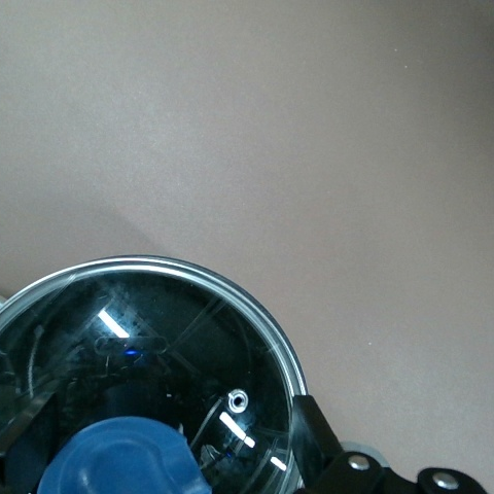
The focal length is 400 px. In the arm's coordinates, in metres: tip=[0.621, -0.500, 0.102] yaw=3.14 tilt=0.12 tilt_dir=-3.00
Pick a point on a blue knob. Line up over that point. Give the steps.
Blue knob: at (127, 458)
Spot straight below the gripper: (176, 402)
Offset right in the image ≈ -0.019 m
Offset up in the image ≈ -0.006 m
Image right, in the arm's axes = (cos(yaw), sin(yaw)) = (cos(3.14), sin(3.14)) = (-1.000, 0.002)
Image up, in the arm's axes = (-sin(yaw), cos(yaw)) = (-0.002, -1.000)
Move = offset right × image right + offset up × image up = -0.019 × (-1.000, 0.002) + (-0.006) × (-0.002, -1.000) = (0.019, 0.006) m
Target = tip + move = (0.621, -0.500) + (0.019, 0.006) = (0.640, -0.494) m
Length of the move = √(0.019² + 0.006²) = 0.01992 m
Already lined up (within 0.02 m)? 0.01992 < 0.02, so yes
